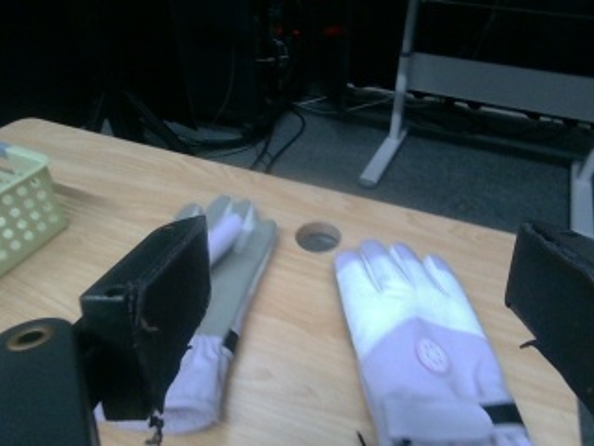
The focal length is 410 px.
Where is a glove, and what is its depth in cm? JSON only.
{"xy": [439, 396], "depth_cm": 27.3}
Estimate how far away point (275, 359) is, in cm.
33.1
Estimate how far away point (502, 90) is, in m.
1.457
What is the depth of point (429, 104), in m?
2.073
